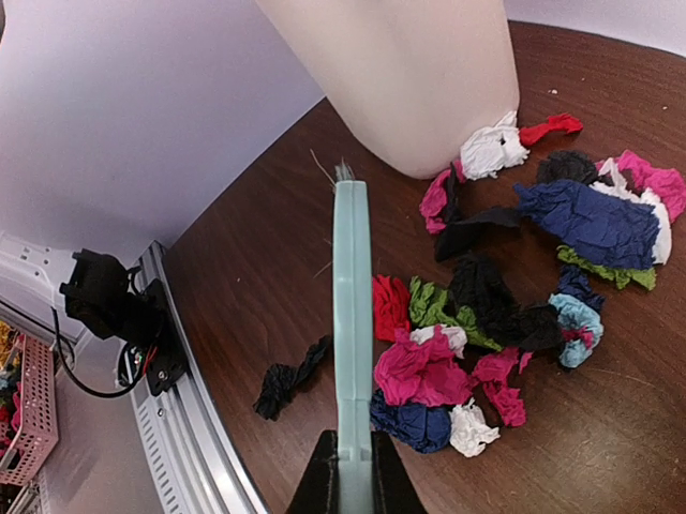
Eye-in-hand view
point (613, 167) depth from viewpoint (centimeters): 24
distant one of point (503, 411), point (229, 53): point (229, 53)
which farther point (227, 211) vs point (429, 18): point (227, 211)
point (488, 488) observed depth (centimeters): 20
